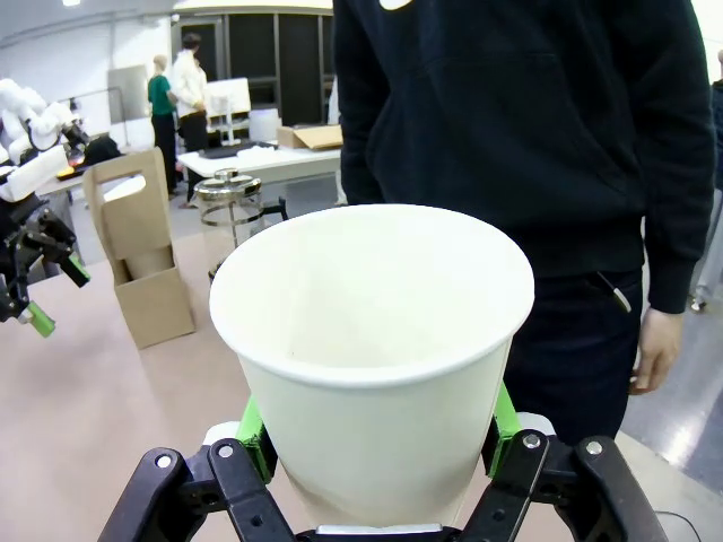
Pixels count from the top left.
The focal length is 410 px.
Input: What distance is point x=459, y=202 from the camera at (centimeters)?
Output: ~35.4 cm
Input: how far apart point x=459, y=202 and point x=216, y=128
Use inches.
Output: ~190.2 in
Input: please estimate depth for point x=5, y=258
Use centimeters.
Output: ~30.4 cm
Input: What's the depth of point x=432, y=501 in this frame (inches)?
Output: ~4.0 in
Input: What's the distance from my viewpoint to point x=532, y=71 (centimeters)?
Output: ~27.3 cm
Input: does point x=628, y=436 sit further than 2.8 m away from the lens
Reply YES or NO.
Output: NO
